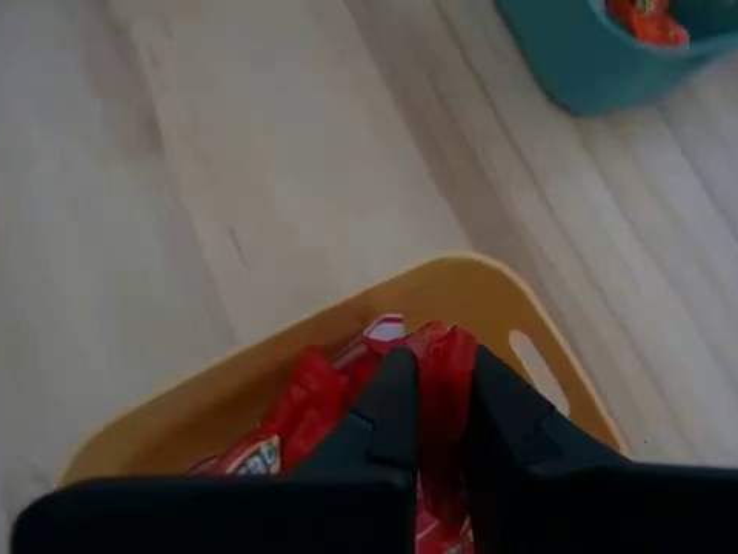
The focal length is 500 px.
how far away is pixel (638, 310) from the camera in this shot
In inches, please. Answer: 9.2in
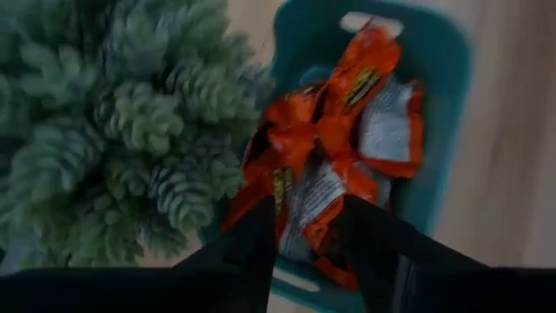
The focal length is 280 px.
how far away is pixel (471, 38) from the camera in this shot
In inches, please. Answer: 7.7in
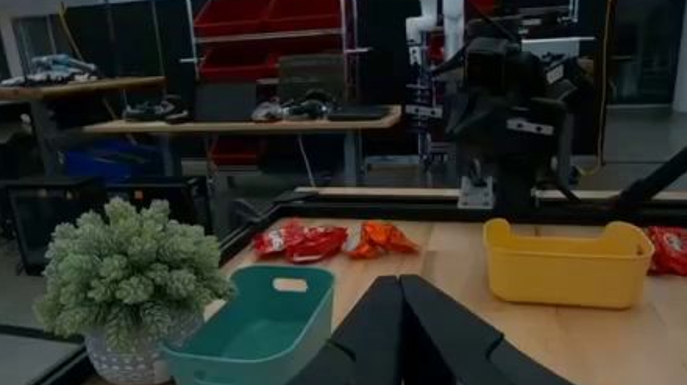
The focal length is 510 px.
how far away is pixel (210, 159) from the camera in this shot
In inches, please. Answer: 154.3in
